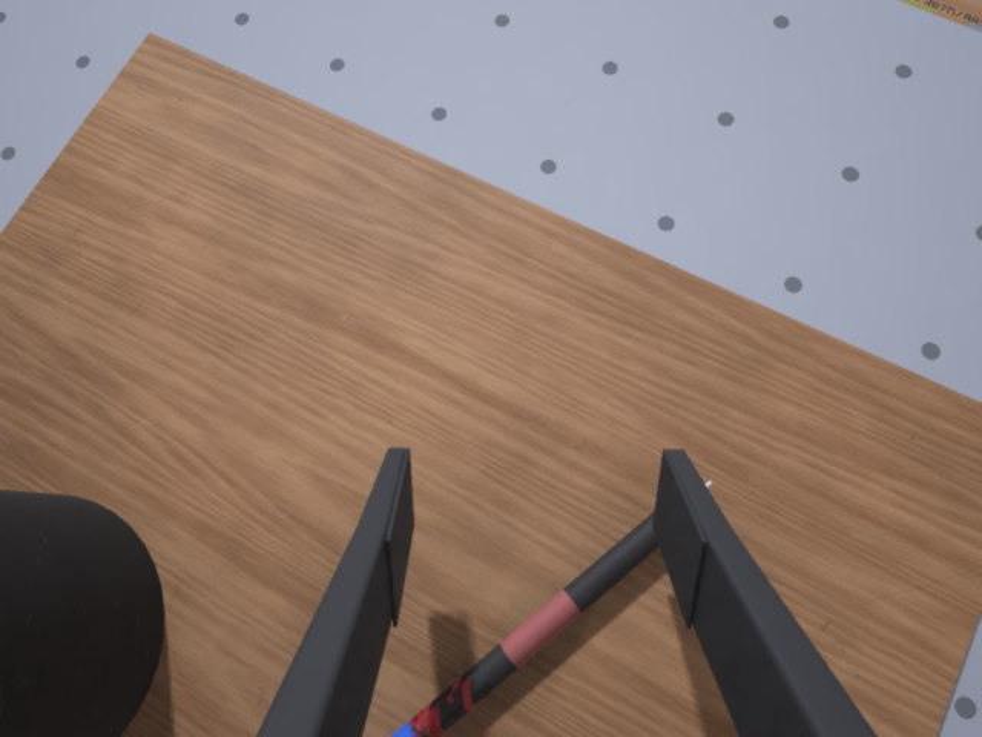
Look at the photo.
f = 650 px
Along the gripper's pointing direction, the spot at (181, 317) lies ahead of the fingertips by 2.2 inches.
Comparing the spot at (565, 76) with the pen at pixel (533, 633), the fingertips are nearer to the pen at pixel (533, 633).
In this image, the spot at (181, 317) sits on the gripper's left.
